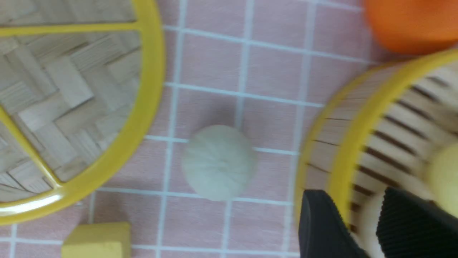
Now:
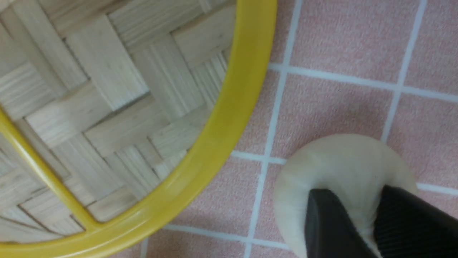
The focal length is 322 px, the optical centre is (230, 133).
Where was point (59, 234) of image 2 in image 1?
[33, 193]
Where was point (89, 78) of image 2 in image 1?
[58, 89]
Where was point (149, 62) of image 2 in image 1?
[93, 80]
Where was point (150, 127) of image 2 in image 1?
[95, 118]
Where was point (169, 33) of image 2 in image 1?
[104, 64]
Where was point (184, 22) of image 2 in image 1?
[113, 58]
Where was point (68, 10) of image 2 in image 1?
[47, 53]
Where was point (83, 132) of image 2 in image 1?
[53, 121]
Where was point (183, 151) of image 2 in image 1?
[115, 132]
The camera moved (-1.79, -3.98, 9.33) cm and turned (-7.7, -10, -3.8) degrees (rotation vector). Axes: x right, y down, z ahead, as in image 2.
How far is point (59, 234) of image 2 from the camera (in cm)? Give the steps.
In image 1: (33, 193)
Lens distortion: small
Corrected for the turn = (33, 193) rotated by (7.7, 10, 3.8) degrees = (104, 136)
Disparity in y = 136 - 234 = -98 px
Pixels from centre = 136 - 133 = 3 px
Depth = (focal length * move down - pixels from centre * move ahead) / disparity = (322 * (-3.98) - 3 * 9.33) / (-98) = (-1281.56 - 27.99) / (-98) = -1309.55 / (-98) = 13.4 cm
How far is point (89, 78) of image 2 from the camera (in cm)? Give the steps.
In image 1: (58, 89)
Lens distortion: small
Corrected for the turn = (58, 89) rotated by (7.7, 10, 3.8) degrees = (125, 40)
Disparity in y = 40 - 78 = -38 px
Pixels from centre = 40 - 133 = -93 px
Depth = (focal length * move down - pixels from centre * move ahead) / disparity = (322 * (-3.98) - (-93) * 9.33) / (-38) = (-1281.56 - (-867.69)) / (-38) = -413.87 / (-38) = 10.9 cm
